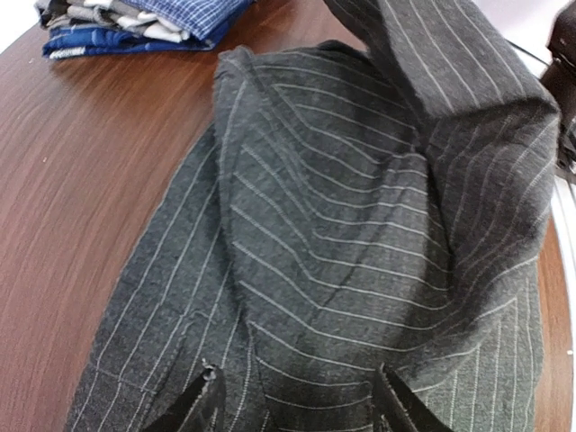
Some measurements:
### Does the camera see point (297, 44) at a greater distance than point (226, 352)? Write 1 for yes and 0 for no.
1

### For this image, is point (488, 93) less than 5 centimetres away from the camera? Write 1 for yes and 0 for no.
0

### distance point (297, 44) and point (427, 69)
Around 17.7 centimetres

